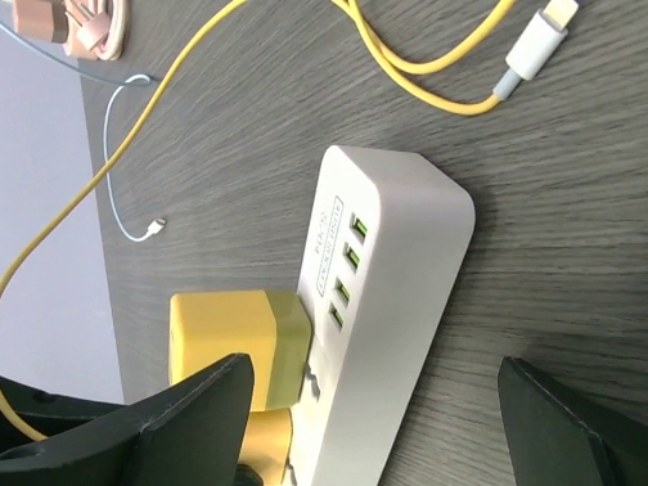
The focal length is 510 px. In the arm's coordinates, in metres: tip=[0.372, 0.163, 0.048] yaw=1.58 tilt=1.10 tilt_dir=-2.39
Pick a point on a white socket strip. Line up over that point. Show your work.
White socket strip: at (390, 228)
Spot straight below the gripper: (421, 359)
Offset right in the picture ≈ 0.011 m, after correcting for the viewing angle (in raw pixels, the point is left of the landing spot)
Offset up in the picture ≈ 0.041 m
Picture right, in the arm's axes = (cos(yaw), sin(yaw)) = (cos(1.58), sin(1.58)) = (-0.009, 1.000)
Picture up, in the arm's axes = (-sin(yaw), cos(yaw)) = (-1.000, -0.009)
Move = offset right × picture right + offset up × picture up = 0.011 × (-0.009, 1.000) + 0.041 × (-1.000, -0.009) = (-0.041, 0.011) m
Goal = tip + move = (0.372, 0.163) + (-0.041, 0.011) = (0.331, 0.174) m
Distance to move = √((-0.041)² + 0.011²) = 0.042 m
Lined up before the move (within 0.02 m)? 0.042 ≥ 0.02, so no
